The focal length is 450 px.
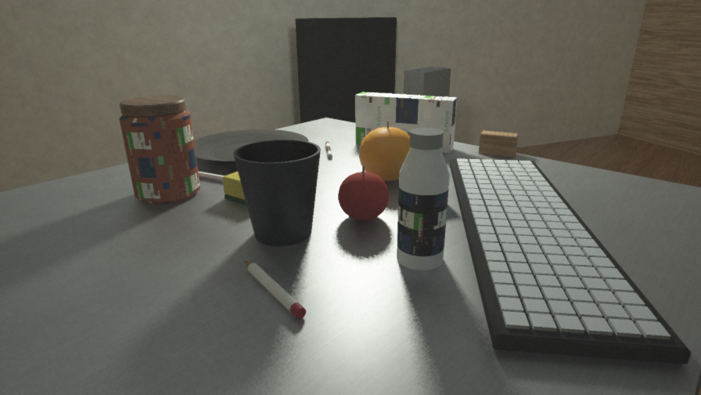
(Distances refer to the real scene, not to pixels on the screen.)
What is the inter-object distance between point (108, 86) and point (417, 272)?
2.618m

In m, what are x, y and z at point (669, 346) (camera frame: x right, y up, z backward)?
(0.219, -0.102, -0.310)

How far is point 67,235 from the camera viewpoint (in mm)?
509

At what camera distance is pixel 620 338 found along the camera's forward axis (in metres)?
0.318

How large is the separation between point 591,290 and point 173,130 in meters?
0.488

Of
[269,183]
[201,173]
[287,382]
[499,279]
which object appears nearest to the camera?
[287,382]

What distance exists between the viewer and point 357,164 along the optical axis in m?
0.745

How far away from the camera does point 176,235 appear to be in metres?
0.507

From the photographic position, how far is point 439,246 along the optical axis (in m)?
0.429

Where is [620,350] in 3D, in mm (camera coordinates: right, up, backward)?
(188, -107, -314)

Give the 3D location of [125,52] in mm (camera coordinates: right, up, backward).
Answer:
(-1244, 798, -2495)

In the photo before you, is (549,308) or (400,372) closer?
(400,372)

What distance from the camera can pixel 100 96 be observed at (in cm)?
252.1

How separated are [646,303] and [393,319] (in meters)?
0.200

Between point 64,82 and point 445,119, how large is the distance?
2.431 m

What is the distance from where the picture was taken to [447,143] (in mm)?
790

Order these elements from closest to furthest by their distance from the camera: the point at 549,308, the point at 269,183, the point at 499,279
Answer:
the point at 549,308 < the point at 499,279 < the point at 269,183

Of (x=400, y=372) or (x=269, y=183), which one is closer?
(x=400, y=372)

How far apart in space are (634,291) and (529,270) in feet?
0.270

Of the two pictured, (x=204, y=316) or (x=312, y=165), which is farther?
(x=312, y=165)

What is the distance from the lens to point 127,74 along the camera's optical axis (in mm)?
2534

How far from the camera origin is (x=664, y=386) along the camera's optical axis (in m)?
0.295

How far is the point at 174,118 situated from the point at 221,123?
92.85 inches
